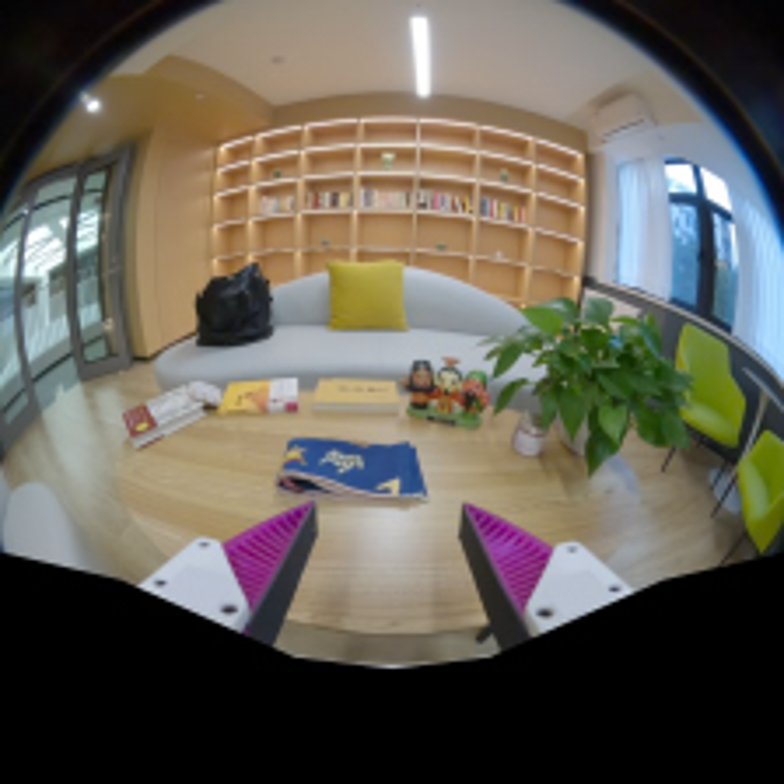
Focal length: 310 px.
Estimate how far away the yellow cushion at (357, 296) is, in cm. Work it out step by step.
True size ~ 38.0 cm
Opposite edges: (329, 298), (402, 293)
Size in pixels = sqrt((402 - 329)**2 + (298 - 293)**2) = 73 px
Distance = focal length * true size / size in pixels = 310 * 38.0 / 73 = 161.4 cm
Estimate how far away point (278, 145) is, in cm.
220.8
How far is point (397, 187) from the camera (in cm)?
253.3
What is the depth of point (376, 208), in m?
2.56
